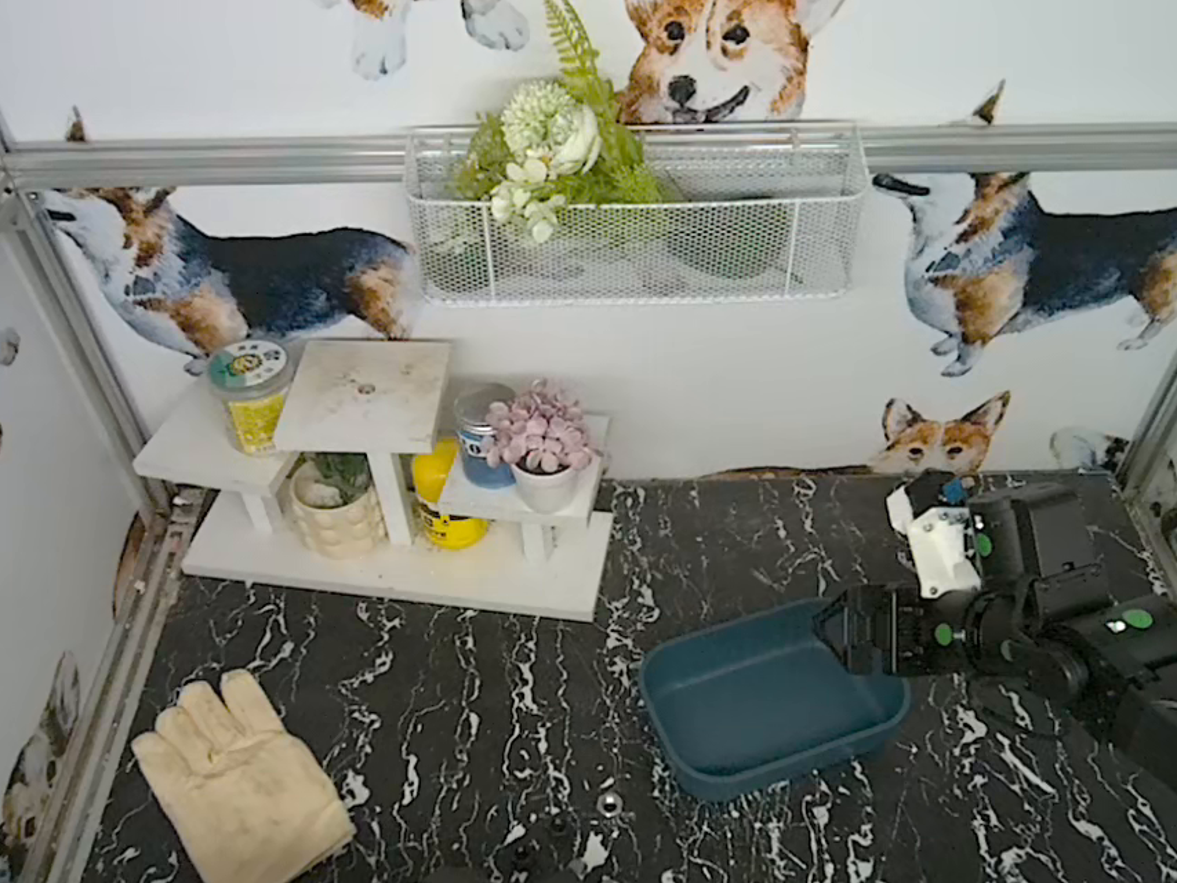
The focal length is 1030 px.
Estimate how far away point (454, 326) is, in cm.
111.7
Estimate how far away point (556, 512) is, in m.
0.99
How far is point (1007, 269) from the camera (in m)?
1.07
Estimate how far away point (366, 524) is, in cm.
112.5
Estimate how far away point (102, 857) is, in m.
0.94
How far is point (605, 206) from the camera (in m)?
0.85
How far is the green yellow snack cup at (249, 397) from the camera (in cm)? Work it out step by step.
Edges: (249, 337), (249, 457)
True size ≈ 11.8 cm
Apparent size = 457 - 337 = 120 px
Distance = focal length × true size / apparent size = 1030 × 11.8 / 120 = 101.3 cm
